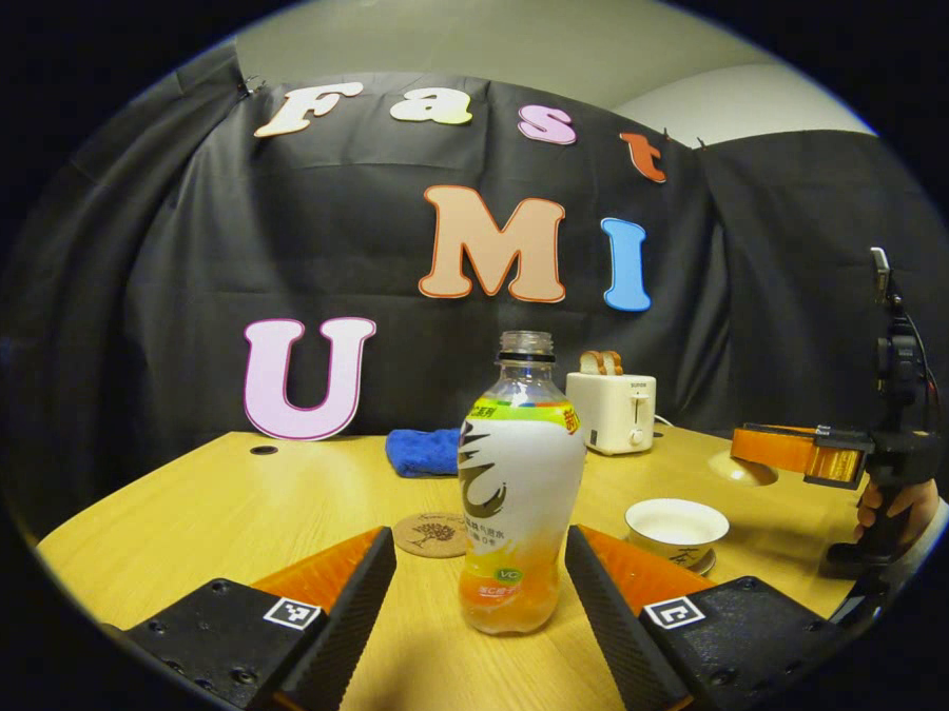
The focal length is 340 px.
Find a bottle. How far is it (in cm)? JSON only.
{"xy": [520, 495], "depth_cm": 14.7}
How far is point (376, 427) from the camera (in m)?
0.704
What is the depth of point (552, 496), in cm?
15.0
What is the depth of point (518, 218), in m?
0.705
